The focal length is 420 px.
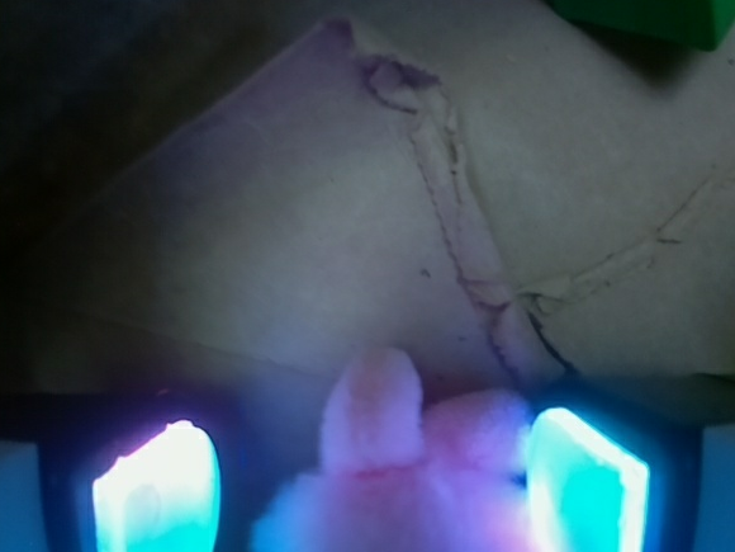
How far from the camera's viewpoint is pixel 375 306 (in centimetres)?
8.3

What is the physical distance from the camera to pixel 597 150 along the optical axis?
73 mm

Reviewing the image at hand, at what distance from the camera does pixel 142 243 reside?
81 millimetres

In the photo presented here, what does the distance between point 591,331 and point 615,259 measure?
1.4 centimetres

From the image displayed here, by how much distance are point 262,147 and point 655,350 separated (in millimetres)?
82

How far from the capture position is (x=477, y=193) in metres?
0.078

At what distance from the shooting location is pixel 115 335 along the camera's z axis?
84 millimetres

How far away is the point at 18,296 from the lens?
86mm

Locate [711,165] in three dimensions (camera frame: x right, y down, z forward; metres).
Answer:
(0.059, -0.019, 0.069)

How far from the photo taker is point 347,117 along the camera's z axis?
78 millimetres

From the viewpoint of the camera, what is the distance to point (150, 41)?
7.1 centimetres

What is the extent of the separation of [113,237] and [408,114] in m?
0.064

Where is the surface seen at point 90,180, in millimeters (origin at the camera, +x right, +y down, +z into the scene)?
(-56, -19, 80)

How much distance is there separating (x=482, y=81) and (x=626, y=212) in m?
0.035

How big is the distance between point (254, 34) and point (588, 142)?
64mm

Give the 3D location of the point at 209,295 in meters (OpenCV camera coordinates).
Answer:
(-0.031, 0.004, 0.082)

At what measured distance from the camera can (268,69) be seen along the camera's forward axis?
0.077m

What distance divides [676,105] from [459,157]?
0.037m
